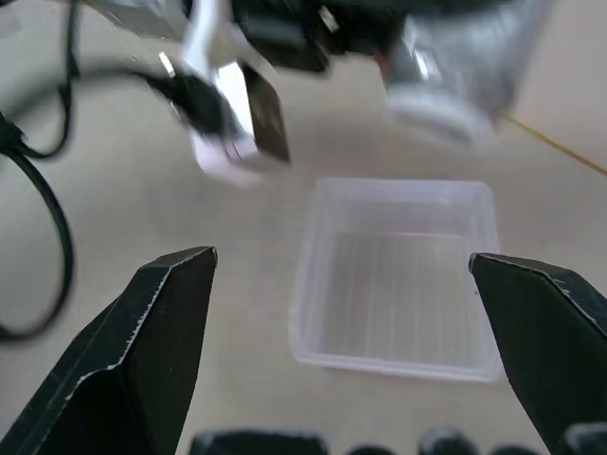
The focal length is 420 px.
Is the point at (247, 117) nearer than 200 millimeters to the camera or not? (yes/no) Yes.
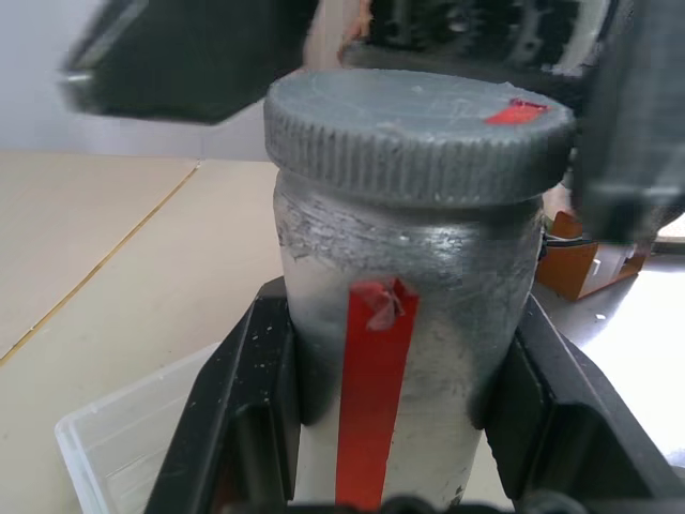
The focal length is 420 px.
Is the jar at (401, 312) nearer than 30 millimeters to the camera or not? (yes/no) No.
